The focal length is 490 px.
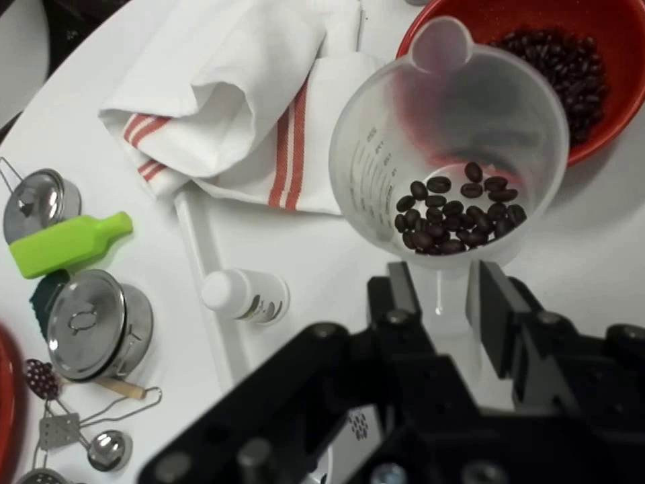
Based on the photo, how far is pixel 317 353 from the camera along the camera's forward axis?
0.11m

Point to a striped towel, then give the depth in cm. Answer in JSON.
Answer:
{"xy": [255, 101], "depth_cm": 36.7}

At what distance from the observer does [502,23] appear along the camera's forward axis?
36.9cm

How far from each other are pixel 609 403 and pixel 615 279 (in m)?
0.26

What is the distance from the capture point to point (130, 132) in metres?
0.45

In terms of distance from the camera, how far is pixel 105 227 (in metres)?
0.51

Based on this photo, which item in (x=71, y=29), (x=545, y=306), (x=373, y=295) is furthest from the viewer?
(x=71, y=29)

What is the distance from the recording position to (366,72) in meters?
0.42

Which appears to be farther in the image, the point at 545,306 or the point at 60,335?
the point at 60,335

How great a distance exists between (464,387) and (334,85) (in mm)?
364

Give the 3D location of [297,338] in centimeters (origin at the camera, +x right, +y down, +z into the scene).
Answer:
(-0.6, 2.4, 12.1)

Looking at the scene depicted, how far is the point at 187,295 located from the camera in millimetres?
469

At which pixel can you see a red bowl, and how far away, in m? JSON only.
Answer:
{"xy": [625, 64], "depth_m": 0.308}

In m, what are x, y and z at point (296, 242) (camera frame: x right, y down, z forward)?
(-0.022, 0.000, 0.425)

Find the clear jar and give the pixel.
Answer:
(376, 128)

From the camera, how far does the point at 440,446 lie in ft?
0.25

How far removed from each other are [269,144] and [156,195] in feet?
0.38

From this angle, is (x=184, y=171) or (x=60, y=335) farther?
(x=60, y=335)

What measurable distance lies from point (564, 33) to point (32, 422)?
0.60 meters

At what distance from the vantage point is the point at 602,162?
330 mm
